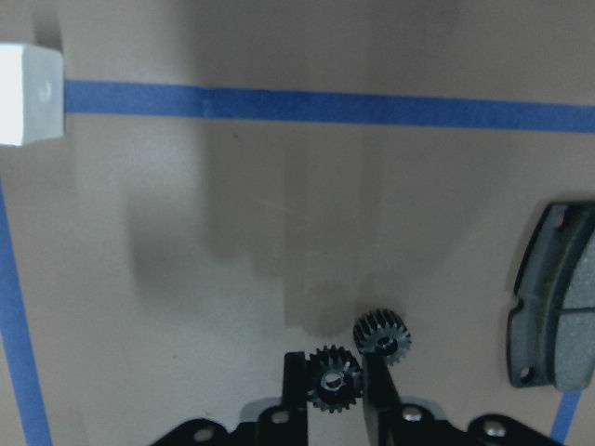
### Estimate the real-world distance between the spot at (336,131) and the spot at (441,381). I need it in cm. Round it. Leave out the unit.
13

### Estimate how far from the lens the spot at (472,356) is. I need it in cm. Round it. Leave out the unit.
19

### Between the spot at (165,319) and the spot at (441,381), which is nearer the lens?
spot at (165,319)

### Depth comparison between the spot at (336,131) and the spot at (473,354): which is farther?
spot at (473,354)

### Which one is closer to the lens, the spot at (508,396) or the spot at (81,136), in this image?
spot at (81,136)

### need distance the spot at (165,319) to the spot at (473,354)
I need it in cm. Round it. Leave out the unit.
13

